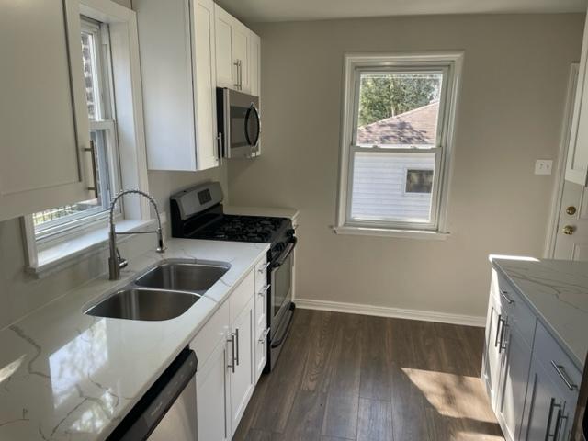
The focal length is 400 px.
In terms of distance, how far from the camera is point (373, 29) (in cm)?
298

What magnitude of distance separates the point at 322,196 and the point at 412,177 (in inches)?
29.0

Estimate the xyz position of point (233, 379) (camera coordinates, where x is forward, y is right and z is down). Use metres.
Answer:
(1.93, -0.29, 0.76)

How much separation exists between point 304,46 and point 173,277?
204 centimetres

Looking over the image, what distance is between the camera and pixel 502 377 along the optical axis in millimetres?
2059

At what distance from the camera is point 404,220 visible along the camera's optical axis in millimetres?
3295

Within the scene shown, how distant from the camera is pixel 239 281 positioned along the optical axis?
1.83 metres

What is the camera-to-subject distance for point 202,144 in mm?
2188

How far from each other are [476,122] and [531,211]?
0.80m

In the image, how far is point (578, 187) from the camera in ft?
9.53

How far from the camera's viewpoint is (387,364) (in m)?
2.76

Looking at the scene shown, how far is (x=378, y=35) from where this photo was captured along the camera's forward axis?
2982 mm

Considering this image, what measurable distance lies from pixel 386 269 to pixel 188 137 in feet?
6.58

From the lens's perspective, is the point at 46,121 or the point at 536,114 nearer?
the point at 46,121

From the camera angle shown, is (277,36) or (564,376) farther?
(277,36)

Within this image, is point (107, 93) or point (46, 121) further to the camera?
point (107, 93)

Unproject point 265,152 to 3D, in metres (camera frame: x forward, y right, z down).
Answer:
(3.34, -0.24, -0.56)

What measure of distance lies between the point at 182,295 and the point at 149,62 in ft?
3.95

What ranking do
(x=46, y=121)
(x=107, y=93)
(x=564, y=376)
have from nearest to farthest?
(x=46, y=121), (x=564, y=376), (x=107, y=93)

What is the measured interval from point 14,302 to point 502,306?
217 cm

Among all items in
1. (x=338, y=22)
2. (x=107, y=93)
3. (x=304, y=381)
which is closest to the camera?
(x=107, y=93)

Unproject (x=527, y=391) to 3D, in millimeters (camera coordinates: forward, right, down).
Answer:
(1700, 982, 720)

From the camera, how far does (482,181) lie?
306 centimetres
